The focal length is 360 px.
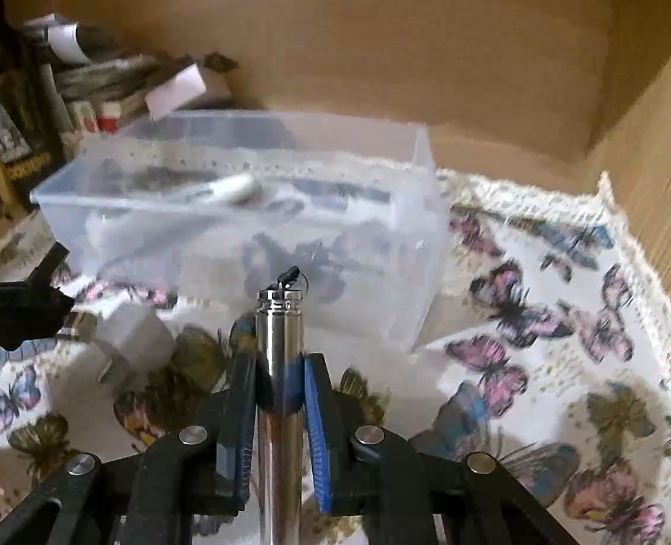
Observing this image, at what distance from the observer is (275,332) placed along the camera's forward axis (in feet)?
0.360

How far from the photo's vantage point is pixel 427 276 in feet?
0.554

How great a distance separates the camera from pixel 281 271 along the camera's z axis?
0.185 meters

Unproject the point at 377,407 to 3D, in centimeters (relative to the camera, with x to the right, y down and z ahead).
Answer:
(2.3, 6.7, 17.4)

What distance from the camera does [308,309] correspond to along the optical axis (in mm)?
202

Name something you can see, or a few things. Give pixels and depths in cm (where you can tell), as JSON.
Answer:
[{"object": "clear plastic bin", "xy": [403, 217]}, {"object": "butterfly-print cloth", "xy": [551, 358], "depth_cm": 19.9}, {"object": "upright silver metal tube", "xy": [282, 358], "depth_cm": 11.0}]

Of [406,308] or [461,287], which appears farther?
[461,287]

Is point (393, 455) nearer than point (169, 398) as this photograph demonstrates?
Yes

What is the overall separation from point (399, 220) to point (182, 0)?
34.8cm

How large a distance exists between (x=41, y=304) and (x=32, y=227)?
223 mm

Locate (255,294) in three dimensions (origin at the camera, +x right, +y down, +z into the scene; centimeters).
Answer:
(-4.5, 1.2, 20.2)

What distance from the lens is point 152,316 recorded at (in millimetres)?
167

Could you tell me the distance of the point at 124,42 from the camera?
1.102 ft

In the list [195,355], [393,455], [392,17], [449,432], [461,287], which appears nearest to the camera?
[393,455]

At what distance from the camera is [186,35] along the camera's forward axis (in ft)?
1.102

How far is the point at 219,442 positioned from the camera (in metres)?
0.072

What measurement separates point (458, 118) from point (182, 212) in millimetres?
323

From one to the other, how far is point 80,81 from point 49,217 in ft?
0.614
